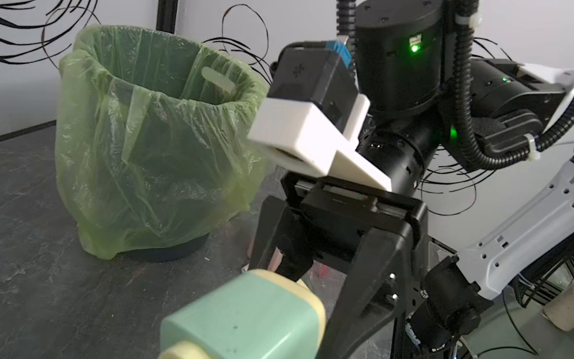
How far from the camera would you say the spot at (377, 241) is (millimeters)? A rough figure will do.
164 mm.
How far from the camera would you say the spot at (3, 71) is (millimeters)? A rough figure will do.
564 mm.
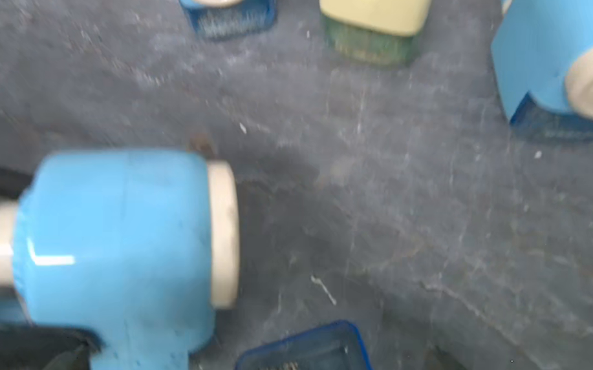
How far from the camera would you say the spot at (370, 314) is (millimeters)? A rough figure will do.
205 mm.
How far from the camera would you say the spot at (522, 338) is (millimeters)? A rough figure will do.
199 mm.
